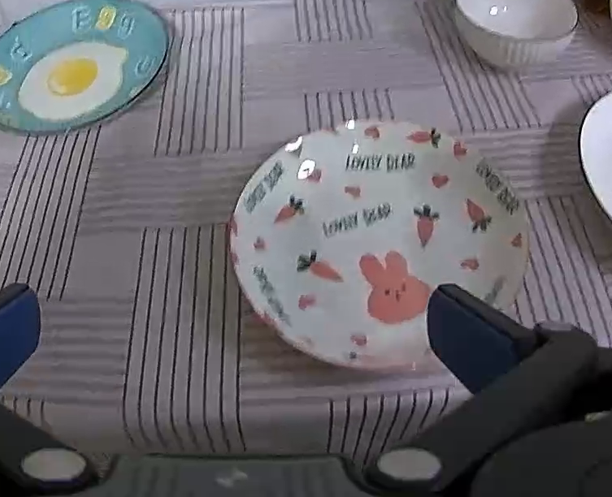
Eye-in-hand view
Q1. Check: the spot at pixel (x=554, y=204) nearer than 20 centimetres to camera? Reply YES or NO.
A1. NO

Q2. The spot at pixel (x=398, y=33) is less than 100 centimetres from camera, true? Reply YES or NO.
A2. YES

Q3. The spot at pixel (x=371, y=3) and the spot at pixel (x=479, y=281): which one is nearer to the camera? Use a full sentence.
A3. Comparing the spot at pixel (x=371, y=3) with the spot at pixel (x=479, y=281), the nearer to the camera is the spot at pixel (x=479, y=281).

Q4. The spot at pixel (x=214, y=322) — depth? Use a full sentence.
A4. The camera is separated from the spot at pixel (x=214, y=322) by 39.9 centimetres.

